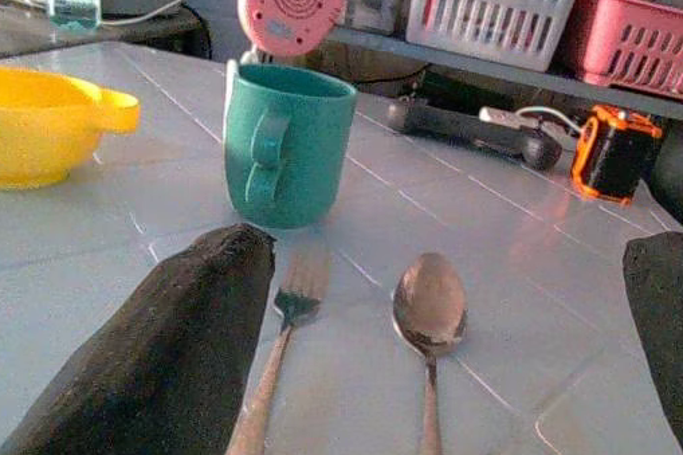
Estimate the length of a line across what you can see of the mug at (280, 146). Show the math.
Real size ≈ 7.1 cm
Endpoints: (225, 141), (344, 153)
Size in pixels = √((344 − 225)² + (153 − 141)²) = 120 px
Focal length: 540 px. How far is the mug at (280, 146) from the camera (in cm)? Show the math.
Depth = focal length × real size ÷ size in pixels = 540 × 7.1 ÷ 120 = 31.9 cm
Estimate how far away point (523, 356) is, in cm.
28.8
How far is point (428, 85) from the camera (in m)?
0.993
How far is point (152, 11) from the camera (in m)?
0.941
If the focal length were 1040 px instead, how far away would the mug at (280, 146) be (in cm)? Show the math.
Depth = focal length × real size ÷ size in pixels = 1040 × 7.1 ÷ 120 = 61.5 cm
